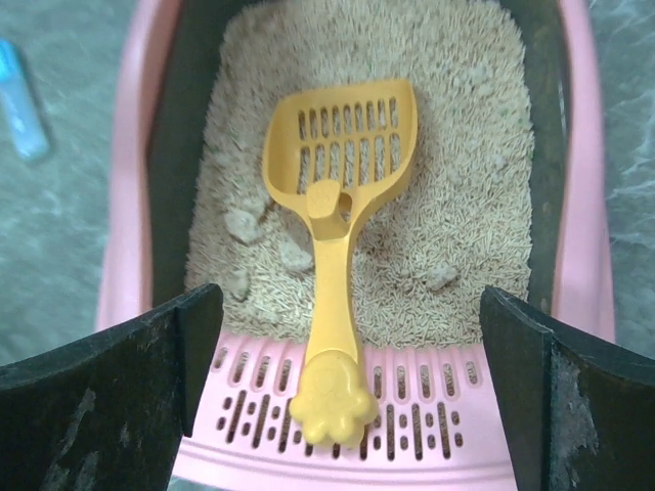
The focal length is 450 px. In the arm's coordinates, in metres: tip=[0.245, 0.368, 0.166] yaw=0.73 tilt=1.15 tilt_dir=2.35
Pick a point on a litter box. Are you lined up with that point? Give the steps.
Litter box: at (433, 447)
Going straight down, the gripper lands at: (380, 332)
Gap right in the image ≈ 0.030 m
Gap up in the image ≈ -0.060 m
Image right, in the arm's axes = (cos(yaw), sin(yaw)) = (cos(0.73), sin(0.73)) = (0.745, 0.667)
Image up, in the arm's axes = (-sin(yaw), cos(yaw)) = (-0.667, 0.745)
Move = gap right · image right + gap up · image up = 0.030 · (0.745, 0.667) + (-0.060) · (-0.667, 0.745) = (0.062, -0.025) m
Target = tip + move = (0.245, 0.368) + (0.062, -0.025) = (0.307, 0.343) m
Distance to move = √(0.062² + (-0.025)²) = 0.067 m
Lined up (within 0.02 m)? 0.067 ≥ 0.02, so no
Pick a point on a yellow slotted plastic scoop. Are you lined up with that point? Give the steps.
Yellow slotted plastic scoop: at (342, 128)
Going straight down, the gripper lands at: (380, 332)
Gap right in the image ≈ -0.027 m
Gap up in the image ≈ 0.145 m
Image right, in the arm's axes = (cos(yaw), sin(yaw)) = (cos(0.73), sin(0.73)) = (0.745, 0.667)
Image up, in the arm's axes = (-sin(yaw), cos(yaw)) = (-0.667, 0.745)
Move = gap right · image right + gap up · image up = -0.027 · (0.745, 0.667) + 0.145 · (-0.667, 0.745) = (-0.117, 0.090) m
Target = tip + move = (0.245, 0.368) + (-0.117, 0.090) = (0.128, 0.458) m
Distance to move = √((-0.117)² + 0.090²) = 0.148 m
Lined up (within 0.02 m)? 0.148 ≥ 0.02, so no
